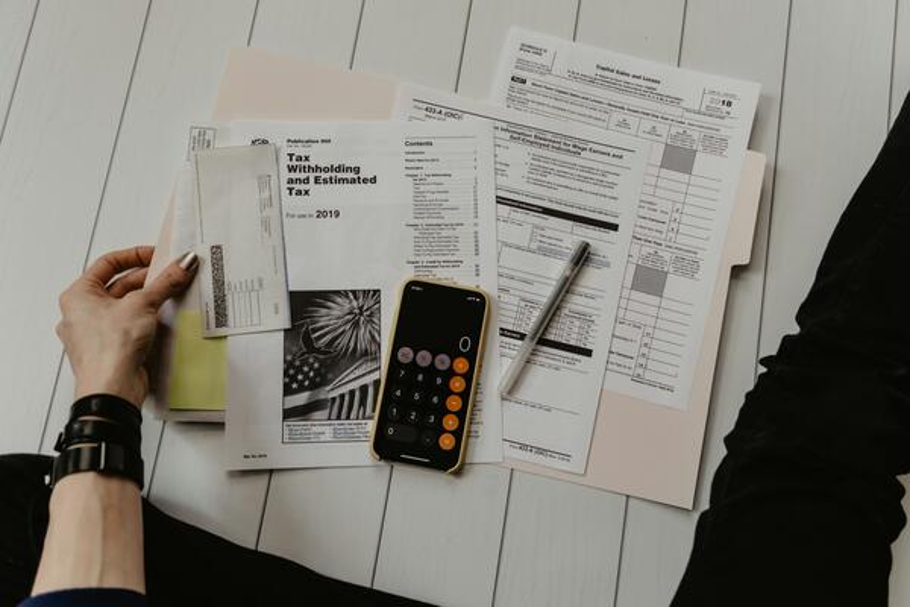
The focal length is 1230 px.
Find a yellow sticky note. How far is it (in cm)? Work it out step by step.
Pixel: (197, 366)
Endpoints: (190, 310), (202, 408)
Size in pixels = √((202 - 190)² + (408 - 310)²) = 99 px
Physical size ≈ 8.0 cm
Depth = focal length × physical size / size in pixels = 1230 × 8.0 / 99 = 99.4 cm
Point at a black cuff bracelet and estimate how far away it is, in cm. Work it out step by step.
Pixel: (100, 463)
Endpoints: (53, 463), (141, 463)
Size in pixels = 141 - 53 = 88 px
Physical size ≈ 6.4 cm
Depth = focal length × physical size / size in pixels = 1230 × 6.4 / 88 = 89.5 cm
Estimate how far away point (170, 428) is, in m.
0.990
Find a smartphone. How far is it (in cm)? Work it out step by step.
Pixel: (431, 375)
Endpoints: (414, 463), (448, 284)
Size in pixels = √((448 - 414)² + (463 - 284)²) = 182 px
Physical size ≈ 14.6 cm
Depth = focal length × physical size / size in pixels = 1230 × 14.6 / 182 = 98.7 cm
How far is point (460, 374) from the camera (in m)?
0.988
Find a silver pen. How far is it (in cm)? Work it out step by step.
Pixel: (545, 316)
Endpoints: (501, 395), (586, 242)
Size in pixels = √((586 - 501)² + (395 - 242)²) = 175 px
Physical size ≈ 14.2 cm
Depth = focal length × physical size / size in pixels = 1230 × 14.2 / 175 = 99.8 cm
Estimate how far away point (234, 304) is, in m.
0.992
